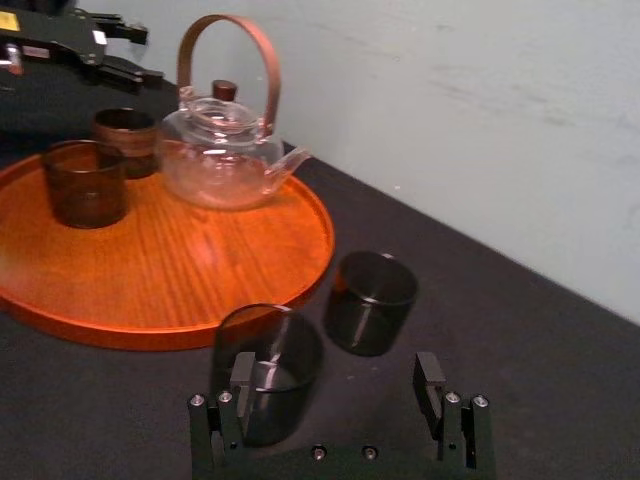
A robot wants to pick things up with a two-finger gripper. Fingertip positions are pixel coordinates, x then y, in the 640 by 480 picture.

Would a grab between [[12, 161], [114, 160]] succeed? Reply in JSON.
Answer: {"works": false, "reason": "slips"}

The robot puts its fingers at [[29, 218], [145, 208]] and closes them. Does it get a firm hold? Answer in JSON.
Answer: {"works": false, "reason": "slips"}

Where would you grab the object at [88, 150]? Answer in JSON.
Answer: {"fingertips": [[31, 186], [137, 182]]}

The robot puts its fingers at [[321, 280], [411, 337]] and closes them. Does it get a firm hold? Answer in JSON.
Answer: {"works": true}

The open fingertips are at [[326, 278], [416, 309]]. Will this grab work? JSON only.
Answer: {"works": true}

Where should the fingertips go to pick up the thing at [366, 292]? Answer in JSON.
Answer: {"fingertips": [[320, 282], [418, 322]]}

